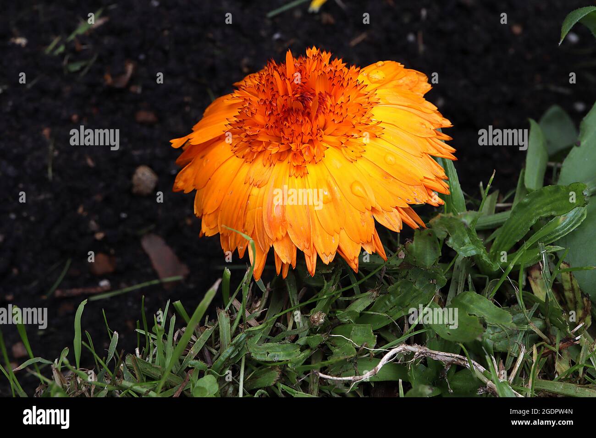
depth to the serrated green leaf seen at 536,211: 20.7 cm.
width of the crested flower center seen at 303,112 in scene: 3.6 cm.
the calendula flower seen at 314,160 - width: 6.7 cm.
